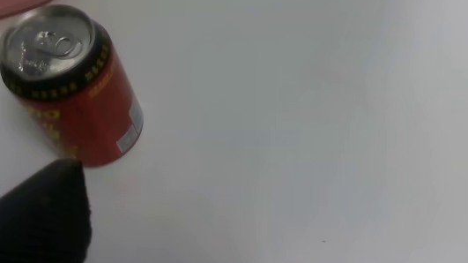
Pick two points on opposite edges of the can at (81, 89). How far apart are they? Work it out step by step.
True size ≈ 12.2 cm
Edge pixels: (20, 16), (130, 148)
Apparent size = √((130 − 20)² + (148 − 16)²) = 172 px
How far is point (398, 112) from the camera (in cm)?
41.5
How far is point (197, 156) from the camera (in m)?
0.395
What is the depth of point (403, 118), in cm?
41.2
